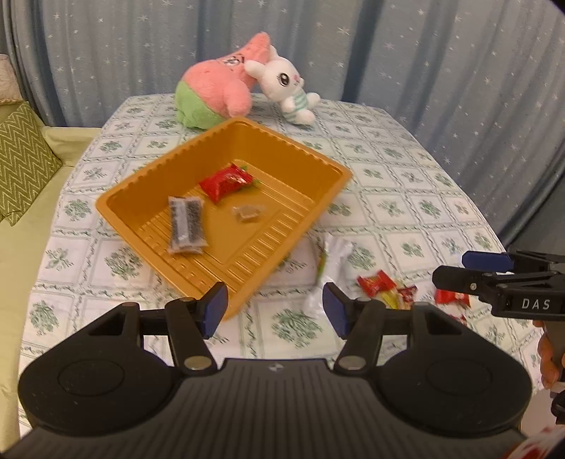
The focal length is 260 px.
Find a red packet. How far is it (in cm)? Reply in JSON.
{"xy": [226, 184], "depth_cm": 36.1}
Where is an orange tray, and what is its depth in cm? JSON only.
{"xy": [311, 159], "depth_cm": 37.3}
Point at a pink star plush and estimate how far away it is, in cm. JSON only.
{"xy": [215, 88], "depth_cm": 42.7}
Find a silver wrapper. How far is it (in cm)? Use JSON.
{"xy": [334, 254], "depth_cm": 31.2}
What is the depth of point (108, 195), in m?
0.266
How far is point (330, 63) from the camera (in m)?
0.644
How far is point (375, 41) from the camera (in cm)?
63.5
